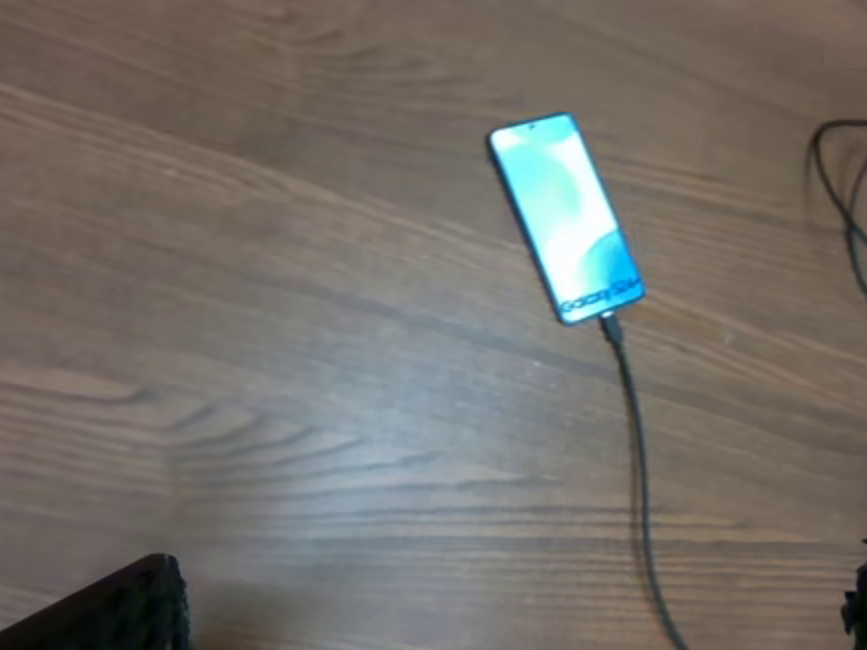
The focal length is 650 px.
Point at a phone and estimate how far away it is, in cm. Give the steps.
Location: (561, 201)
Edges: (528, 121), (605, 310)
Span in the image = √((605 − 528)² + (310 − 121)²) = 204 px
Physical span ≈ 15.5 cm
Depth = focal length × physical span / span in the image = 650 × 15.5 / 204 = 49.4 cm
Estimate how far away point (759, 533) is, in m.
0.51
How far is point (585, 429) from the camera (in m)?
0.47
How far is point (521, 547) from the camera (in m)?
0.44
